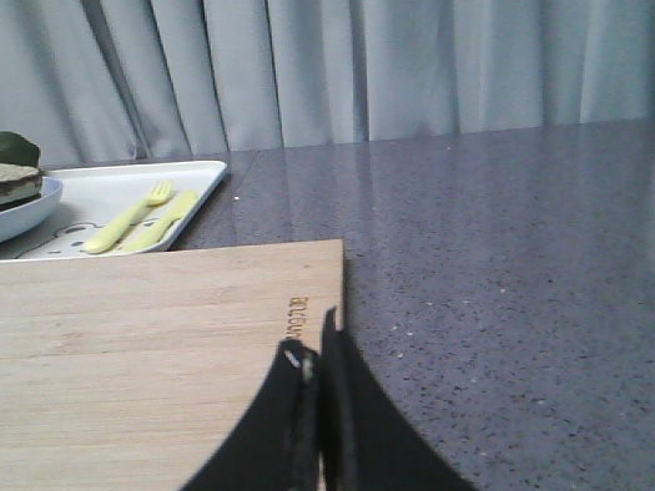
Depth check: which is nearer the camera, pixel [228, 424] or pixel [503, 253]? Answer in a sentence.
Answer: Comparing how far pixel [228, 424] and pixel [503, 253] are from the camera, the nearer is pixel [228, 424].
How far is pixel [56, 38] from me, looking through this camera? (in millimeters) Answer in a sentence.
Answer: The camera's distance to pixel [56, 38] comes out to 731 mm.
Depth of pixel [567, 13] from the viewer? (in millimeters) Answer in a sentence.
Answer: Relative to the camera, pixel [567, 13] sits at a depth of 703 mm.
How far into the scene is pixel [1, 181], counting from the camera? (in millimeters) Answer in a sentence.
Answer: The camera's distance to pixel [1, 181] comes out to 491 mm.
